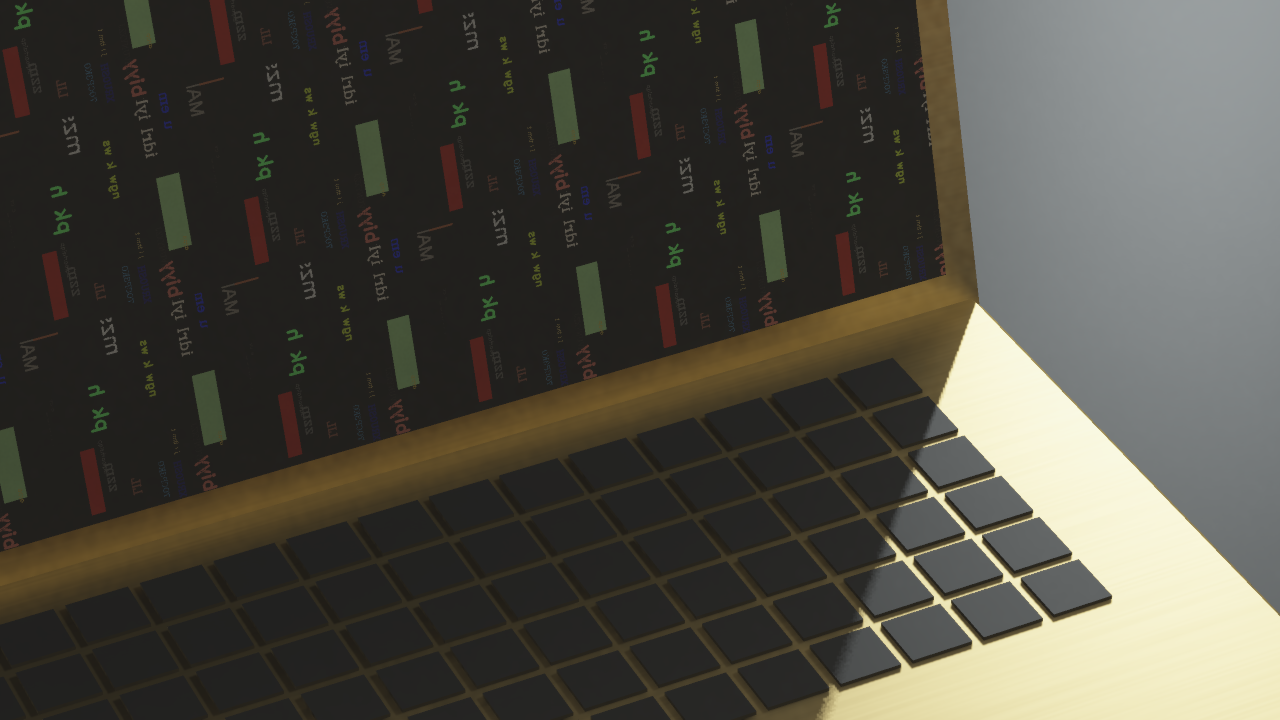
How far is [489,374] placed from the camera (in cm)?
110.9

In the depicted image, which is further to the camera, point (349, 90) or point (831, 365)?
point (831, 365)

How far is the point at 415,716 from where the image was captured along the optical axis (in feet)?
3.366

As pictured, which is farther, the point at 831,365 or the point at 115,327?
the point at 831,365

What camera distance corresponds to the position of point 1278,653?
40.91 inches

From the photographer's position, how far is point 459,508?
3.580 feet

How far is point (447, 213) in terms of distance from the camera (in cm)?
109.1

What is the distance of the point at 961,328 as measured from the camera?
1151mm

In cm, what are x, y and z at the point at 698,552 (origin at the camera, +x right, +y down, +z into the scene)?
(1.4, 4.7, 107.4)

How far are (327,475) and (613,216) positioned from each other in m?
0.097

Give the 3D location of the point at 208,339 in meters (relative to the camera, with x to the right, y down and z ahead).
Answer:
(-0.105, -0.005, 1.074)

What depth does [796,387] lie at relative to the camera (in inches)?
44.48

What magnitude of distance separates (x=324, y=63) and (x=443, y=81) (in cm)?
3.2

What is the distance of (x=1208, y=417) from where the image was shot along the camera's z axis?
1.137 m

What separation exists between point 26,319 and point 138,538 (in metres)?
0.065

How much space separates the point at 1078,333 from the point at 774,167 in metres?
0.102

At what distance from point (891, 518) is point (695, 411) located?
0.067m

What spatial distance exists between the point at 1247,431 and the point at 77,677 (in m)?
0.307

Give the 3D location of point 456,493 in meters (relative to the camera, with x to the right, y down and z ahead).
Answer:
(-0.045, 0.033, 1.096)

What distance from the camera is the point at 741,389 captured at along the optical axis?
3.711 feet
